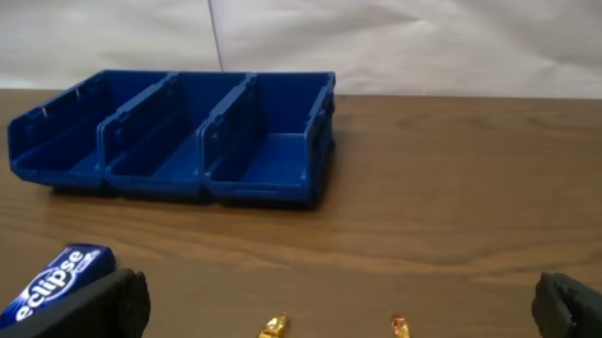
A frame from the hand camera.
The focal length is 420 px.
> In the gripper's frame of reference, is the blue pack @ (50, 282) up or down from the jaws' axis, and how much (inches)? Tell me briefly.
Move 5.7 inches down.
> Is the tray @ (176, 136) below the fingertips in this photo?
No.
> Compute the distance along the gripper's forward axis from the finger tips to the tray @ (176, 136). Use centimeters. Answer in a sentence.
Along where the gripper points, the separation between its tips and the tray @ (176, 136) is 36.0 centimeters.
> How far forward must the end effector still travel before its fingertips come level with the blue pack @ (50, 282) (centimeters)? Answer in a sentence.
Moving straight along its axis, the tool tip reaches the level of the blue pack @ (50, 282) after 13.0 centimeters.
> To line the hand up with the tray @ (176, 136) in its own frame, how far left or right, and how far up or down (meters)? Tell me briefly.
It's 0.206 meters left and 0.148 meters down.
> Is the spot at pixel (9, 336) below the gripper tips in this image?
Yes.
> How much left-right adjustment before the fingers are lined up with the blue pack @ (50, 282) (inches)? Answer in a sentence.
The horizontal offset in the image from the tool tip to the blue pack @ (50, 282) is 8.2 inches left.
